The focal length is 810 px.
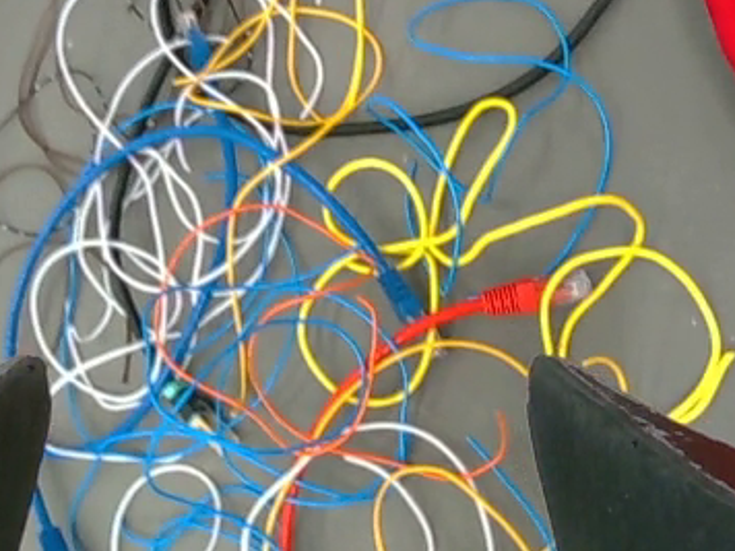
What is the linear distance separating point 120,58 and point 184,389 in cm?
20.4

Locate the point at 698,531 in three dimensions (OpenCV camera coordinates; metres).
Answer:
(0.035, 0.028, 0.090)

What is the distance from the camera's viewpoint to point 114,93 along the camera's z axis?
458 mm

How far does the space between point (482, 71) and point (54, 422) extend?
0.940 feet

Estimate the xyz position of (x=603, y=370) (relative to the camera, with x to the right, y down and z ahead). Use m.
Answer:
(0.094, 0.038, 0.334)

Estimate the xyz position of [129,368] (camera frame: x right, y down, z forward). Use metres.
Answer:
(-0.125, 0.049, 0.416)

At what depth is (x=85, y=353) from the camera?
42.9 cm

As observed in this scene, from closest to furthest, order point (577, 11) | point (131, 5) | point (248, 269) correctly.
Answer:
1. point (577, 11)
2. point (248, 269)
3. point (131, 5)

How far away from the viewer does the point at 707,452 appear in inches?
3.98

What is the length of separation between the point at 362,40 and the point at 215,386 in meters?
0.187

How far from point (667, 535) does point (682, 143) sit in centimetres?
27.4

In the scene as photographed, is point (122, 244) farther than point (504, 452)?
Yes

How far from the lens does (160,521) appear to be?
0.393 metres

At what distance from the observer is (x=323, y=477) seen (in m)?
0.366

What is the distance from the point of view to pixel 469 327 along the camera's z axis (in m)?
0.356

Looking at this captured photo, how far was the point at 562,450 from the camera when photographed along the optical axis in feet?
0.436

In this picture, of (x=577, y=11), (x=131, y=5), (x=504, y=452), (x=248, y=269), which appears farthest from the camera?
(x=131, y=5)

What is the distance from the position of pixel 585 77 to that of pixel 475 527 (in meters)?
0.199

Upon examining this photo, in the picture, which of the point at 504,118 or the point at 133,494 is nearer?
the point at 504,118

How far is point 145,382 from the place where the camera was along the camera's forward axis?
0.405 m

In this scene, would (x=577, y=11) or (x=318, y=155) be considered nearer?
(x=577, y=11)

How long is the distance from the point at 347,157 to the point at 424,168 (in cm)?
4.0

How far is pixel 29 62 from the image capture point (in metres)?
0.489
